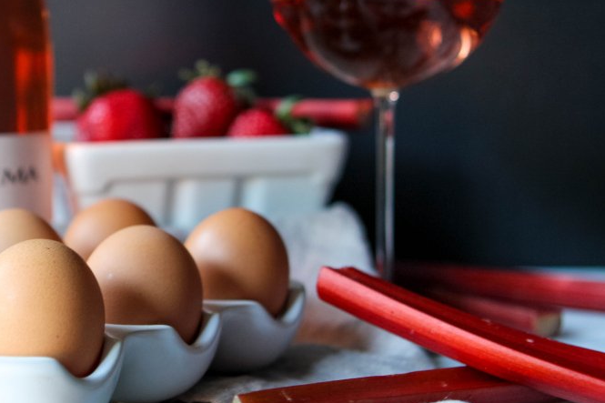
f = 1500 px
distance from camera to the stemmed wine glass at [387, 29]? 63.0 cm
What's the range from the camera to the red rhubarb stalk at [371, 398]? 48.0 cm
is the white ceramic berry basket closer than 100 cm to the camera
Yes or no? yes
Please compare the brown egg at [38, 307] and the red strawberry at [119, 118] and say which is nearer to the camera. the brown egg
From the camera, how far is the white ceramic egg crate? 44.8 cm
How far back from the lens is the point at [29, 373]? 44.7 cm
Give the depth of the point at [78, 60] relative to the camera. 89.0 cm
How much greater is the camera distance to the point at [578, 22] than to the point at [555, 366]? 37.4 cm
